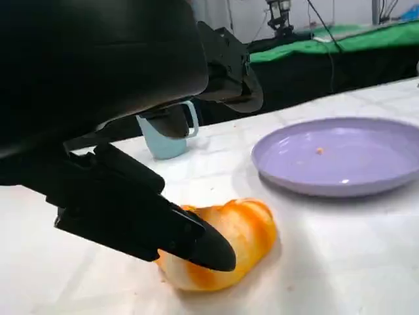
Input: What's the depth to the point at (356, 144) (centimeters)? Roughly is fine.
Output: 34
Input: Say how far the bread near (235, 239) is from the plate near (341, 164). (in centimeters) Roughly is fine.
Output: 20
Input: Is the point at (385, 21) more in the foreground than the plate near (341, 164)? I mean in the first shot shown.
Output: Nope.
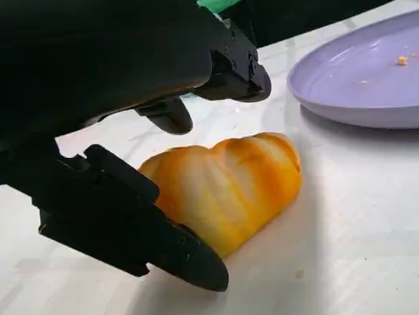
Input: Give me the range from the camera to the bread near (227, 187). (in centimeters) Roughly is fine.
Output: 13
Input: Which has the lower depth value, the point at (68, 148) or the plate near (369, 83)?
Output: plate near (369, 83)
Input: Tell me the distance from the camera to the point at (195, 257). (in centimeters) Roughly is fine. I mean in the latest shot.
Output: 10
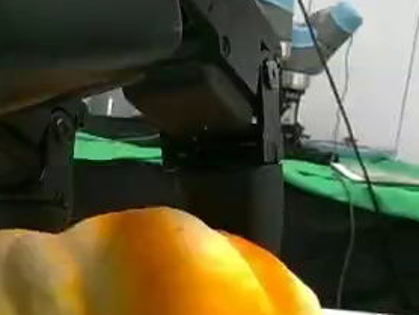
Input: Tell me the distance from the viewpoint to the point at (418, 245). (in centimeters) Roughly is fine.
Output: 79
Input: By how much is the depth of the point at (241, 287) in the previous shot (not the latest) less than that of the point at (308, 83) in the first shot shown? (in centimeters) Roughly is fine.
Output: 73
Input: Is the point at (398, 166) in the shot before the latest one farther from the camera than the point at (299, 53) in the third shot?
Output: Nope.
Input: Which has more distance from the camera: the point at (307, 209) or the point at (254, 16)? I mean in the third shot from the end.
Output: point at (254, 16)
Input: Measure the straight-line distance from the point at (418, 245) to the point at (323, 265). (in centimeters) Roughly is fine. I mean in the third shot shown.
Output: 13
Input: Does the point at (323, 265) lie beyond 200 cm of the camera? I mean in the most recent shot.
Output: Nope.
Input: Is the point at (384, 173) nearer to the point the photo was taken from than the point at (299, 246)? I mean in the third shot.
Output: Nope.
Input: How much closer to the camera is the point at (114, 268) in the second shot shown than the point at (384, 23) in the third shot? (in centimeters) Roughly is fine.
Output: 189
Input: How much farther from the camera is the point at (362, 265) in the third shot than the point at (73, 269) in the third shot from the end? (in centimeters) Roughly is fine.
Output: 54
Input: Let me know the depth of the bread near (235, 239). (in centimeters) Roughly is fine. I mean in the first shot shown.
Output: 18
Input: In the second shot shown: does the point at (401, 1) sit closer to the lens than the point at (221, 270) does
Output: Nope.
